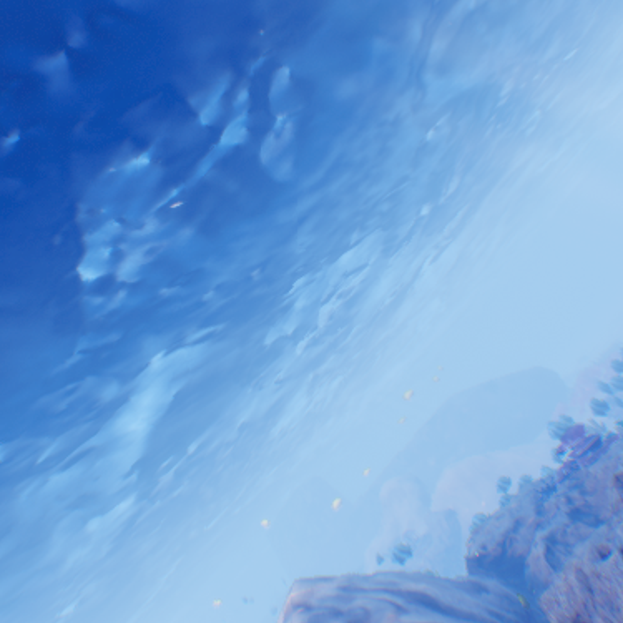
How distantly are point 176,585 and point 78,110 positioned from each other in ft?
162

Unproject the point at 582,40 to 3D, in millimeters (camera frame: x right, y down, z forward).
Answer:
(14321, -14462, 27453)

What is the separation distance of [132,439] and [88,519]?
4.78m

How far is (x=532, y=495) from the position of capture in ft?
41.4

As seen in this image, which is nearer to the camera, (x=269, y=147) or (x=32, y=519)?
(x=269, y=147)

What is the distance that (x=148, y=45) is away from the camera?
811 centimetres

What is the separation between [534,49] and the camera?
22598 millimetres

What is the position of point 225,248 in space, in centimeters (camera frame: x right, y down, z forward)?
(-244, -182, 1461)

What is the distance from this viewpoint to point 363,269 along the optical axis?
26.0 meters

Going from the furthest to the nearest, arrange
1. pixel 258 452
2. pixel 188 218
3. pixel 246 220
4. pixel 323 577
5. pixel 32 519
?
pixel 258 452 > pixel 32 519 > pixel 246 220 > pixel 188 218 > pixel 323 577

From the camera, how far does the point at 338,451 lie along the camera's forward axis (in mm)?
75057

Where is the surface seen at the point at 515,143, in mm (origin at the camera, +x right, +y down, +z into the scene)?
(12327, -10326, 31969)

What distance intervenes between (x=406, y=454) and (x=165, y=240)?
35.2 metres

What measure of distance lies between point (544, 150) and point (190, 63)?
37.8m

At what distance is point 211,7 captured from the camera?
8.50m

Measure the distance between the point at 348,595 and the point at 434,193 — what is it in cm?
2052

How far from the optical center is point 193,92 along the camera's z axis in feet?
31.4

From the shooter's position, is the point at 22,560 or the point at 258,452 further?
the point at 258,452

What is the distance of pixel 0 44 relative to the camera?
642cm

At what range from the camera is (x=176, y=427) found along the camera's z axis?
21661 mm

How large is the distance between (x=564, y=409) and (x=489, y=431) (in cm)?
710

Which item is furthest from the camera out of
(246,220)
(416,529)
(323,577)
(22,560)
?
(416,529)

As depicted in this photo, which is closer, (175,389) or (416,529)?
(175,389)
